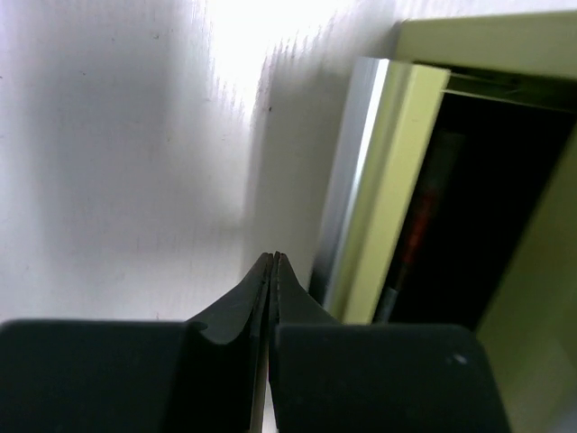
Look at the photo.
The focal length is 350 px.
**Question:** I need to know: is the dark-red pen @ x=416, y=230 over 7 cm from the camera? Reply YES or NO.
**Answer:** YES

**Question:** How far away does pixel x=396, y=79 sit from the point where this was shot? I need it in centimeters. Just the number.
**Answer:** 8.6

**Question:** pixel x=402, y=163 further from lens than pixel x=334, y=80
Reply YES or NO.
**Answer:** NO

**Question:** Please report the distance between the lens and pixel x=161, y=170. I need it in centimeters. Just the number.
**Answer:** 16.1

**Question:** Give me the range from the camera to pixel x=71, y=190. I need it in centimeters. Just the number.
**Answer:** 15.5

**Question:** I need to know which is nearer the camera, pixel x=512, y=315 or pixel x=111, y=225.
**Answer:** pixel x=512, y=315

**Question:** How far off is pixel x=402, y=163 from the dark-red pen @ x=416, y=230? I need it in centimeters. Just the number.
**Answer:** 7.9

